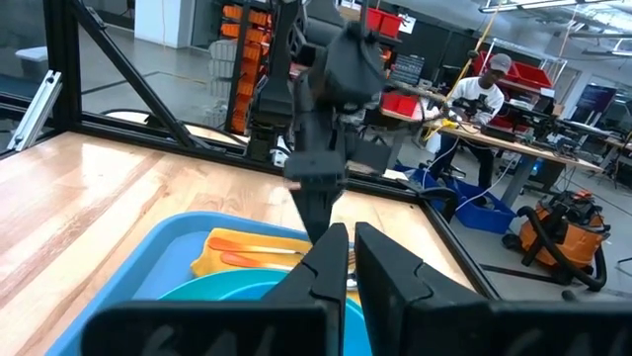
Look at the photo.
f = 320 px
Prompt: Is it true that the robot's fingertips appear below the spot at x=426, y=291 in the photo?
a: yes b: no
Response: b

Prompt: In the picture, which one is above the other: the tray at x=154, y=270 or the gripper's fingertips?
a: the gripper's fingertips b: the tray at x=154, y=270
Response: a

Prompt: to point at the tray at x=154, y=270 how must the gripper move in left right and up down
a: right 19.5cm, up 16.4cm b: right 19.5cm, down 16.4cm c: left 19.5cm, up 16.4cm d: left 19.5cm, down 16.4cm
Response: d

